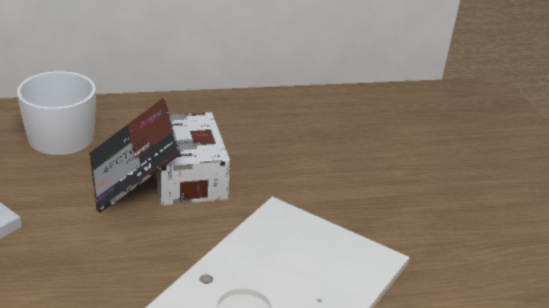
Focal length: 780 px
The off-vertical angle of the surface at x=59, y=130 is 5°.
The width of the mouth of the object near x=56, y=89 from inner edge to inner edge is 2.7 in.
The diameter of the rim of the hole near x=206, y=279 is 0.4 in.
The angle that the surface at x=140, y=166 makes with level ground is 38°.
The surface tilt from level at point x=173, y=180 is 90°.
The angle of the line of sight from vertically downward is 57°.
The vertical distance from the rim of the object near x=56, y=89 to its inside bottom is 1.9 in.
